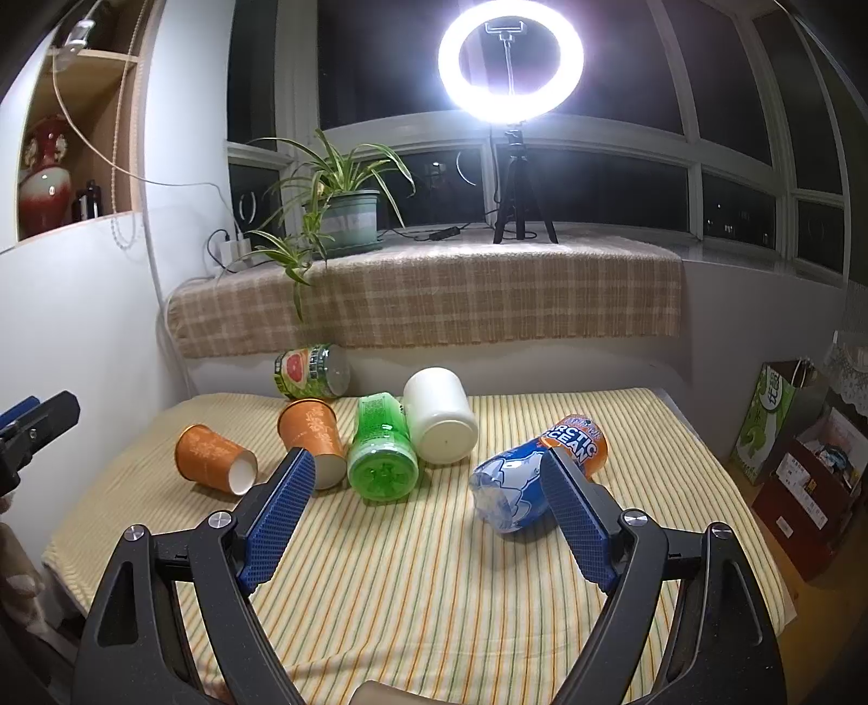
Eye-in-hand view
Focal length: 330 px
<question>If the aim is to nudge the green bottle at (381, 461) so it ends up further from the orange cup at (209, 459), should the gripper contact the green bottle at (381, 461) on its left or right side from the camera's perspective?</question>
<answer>left</answer>
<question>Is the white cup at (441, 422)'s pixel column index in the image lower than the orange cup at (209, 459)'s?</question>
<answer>no</answer>
